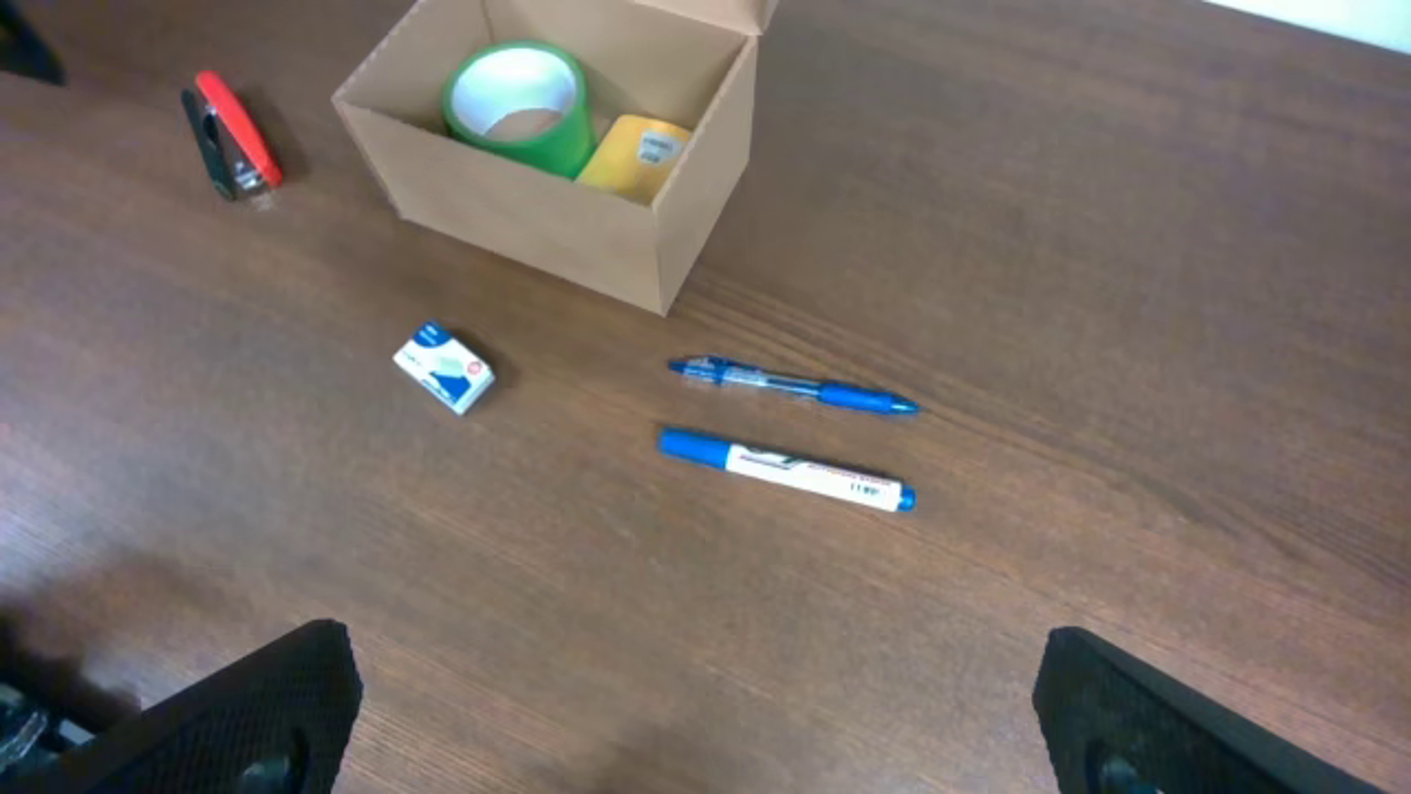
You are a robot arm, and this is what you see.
Input: Sorting the red stapler and the tape roll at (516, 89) by pixel x in ascending order, which comes first, the red stapler or the tape roll?
Output: the red stapler
Input: If a marble started at the red stapler and rolled straight toward the left edge of the photo, would it cross the photo's centre line?
Output: no
